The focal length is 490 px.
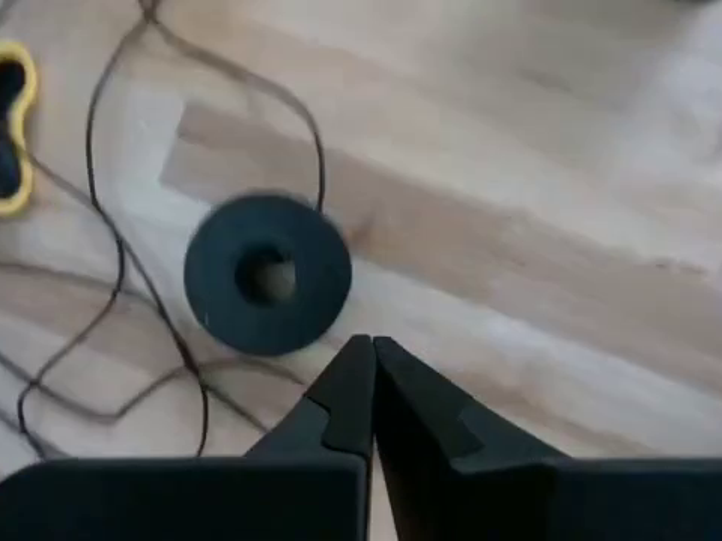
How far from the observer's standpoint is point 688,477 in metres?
0.036

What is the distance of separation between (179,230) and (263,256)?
0.054m

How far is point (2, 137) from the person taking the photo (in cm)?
21.3

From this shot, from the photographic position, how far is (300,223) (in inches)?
7.47

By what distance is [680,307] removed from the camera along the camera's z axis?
0.226 m

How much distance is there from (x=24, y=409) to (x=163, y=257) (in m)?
0.107

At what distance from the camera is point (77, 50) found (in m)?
0.228

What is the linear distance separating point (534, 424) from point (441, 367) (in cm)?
5.0

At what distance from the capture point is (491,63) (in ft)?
0.736

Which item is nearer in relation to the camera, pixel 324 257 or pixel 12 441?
pixel 324 257

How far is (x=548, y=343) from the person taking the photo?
0.227 metres

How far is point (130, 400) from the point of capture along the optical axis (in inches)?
9.14

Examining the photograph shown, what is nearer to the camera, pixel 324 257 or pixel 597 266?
pixel 324 257

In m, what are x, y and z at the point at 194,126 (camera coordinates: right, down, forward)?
(-0.080, -0.069, 0.228)

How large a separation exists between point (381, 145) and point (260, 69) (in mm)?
67

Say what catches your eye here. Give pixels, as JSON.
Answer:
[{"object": "black ring-shaped roll", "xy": [266, 274]}]

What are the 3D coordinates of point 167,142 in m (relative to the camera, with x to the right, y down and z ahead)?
(-0.093, -0.062, 0.228)
